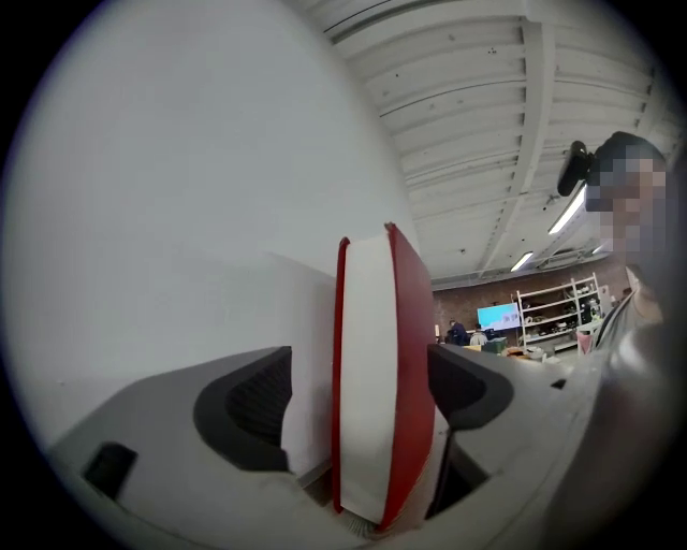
Operator: How far apart are the spot at pixel (486,212) and the spot at pixel (264,232) in real space, point to point?
Robot: approximately 8.9 ft
Operator: Camera distance of the spot at pixel (492,302)?
Robot: approximately 12.9 ft
Operator: Of the two, the spot at pixel (245,228) and the spot at pixel (486,212), which one is farther back?
Robot: the spot at pixel (486,212)
Operator: Give me the range from the camera to the spot at pixel (463,188).
Robot: approximately 4.9 ft
Operator: Of the spot at pixel (496,239) and the spot at pixel (429,146), which lies nearer to the camera?
Robot: the spot at pixel (429,146)
Operator: Tell me how far into the scene the spot at pixel (264,232) sits, measured from the camera.
Robot: approximately 0.4 ft
